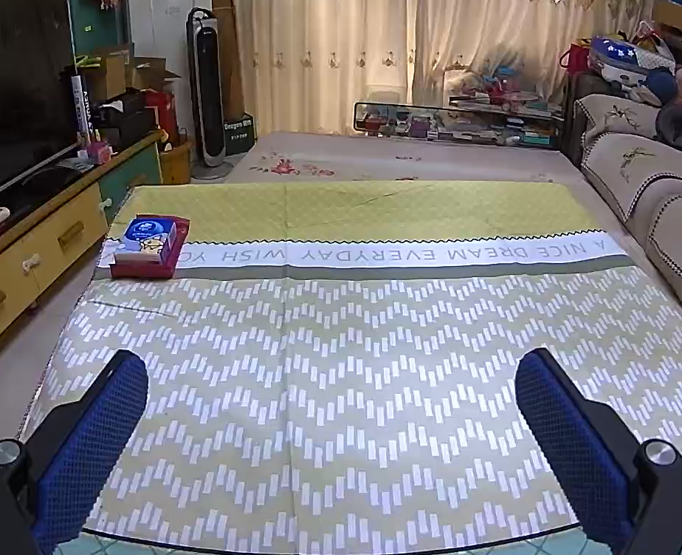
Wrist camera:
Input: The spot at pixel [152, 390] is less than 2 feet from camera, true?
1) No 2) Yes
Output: 2)
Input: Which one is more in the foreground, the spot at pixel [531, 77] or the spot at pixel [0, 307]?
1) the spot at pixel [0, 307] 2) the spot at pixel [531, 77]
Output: 1)
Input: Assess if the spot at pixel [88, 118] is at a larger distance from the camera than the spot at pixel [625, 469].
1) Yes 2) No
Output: 1)
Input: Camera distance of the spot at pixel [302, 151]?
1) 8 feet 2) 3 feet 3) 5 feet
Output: 1)
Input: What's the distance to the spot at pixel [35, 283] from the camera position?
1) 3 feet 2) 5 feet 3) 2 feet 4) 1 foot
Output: 2)
